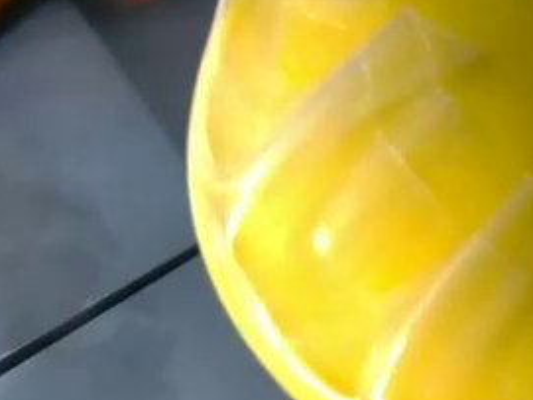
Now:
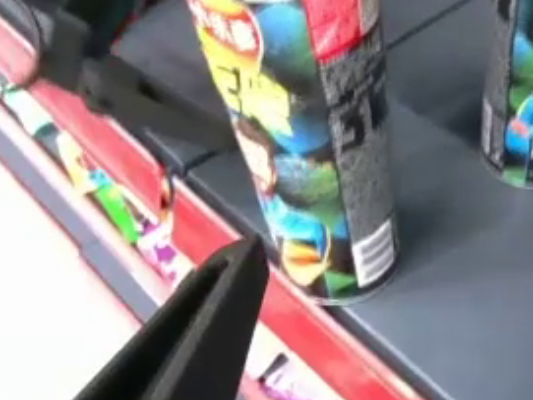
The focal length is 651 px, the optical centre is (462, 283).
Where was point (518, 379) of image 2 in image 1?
out of view
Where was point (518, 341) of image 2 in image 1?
out of view
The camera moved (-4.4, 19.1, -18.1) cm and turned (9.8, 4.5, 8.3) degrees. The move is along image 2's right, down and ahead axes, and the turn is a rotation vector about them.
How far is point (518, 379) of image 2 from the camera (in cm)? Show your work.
Same point in image 1: out of view, so can't triangulate
Depth by eye ≈ 31.7 cm
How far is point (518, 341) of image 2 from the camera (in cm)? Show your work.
Same point in image 1: out of view, so can't triangulate
Depth by eye ≈ 32.9 cm
